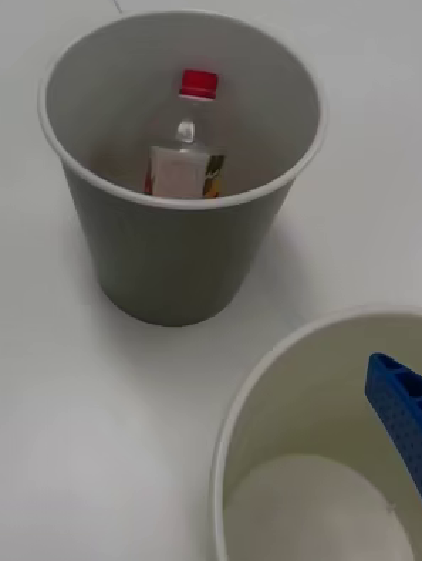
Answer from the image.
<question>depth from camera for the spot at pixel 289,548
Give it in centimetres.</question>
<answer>46.5 centimetres</answer>
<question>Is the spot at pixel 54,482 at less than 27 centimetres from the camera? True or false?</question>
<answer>false</answer>
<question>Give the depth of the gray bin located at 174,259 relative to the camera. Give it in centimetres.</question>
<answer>41.1 centimetres</answer>
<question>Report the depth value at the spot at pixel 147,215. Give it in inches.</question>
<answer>13.9 inches</answer>
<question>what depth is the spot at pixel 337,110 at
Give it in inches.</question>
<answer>28.2 inches</answer>
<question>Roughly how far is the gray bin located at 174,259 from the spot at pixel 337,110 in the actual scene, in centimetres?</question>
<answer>41.1 centimetres</answer>
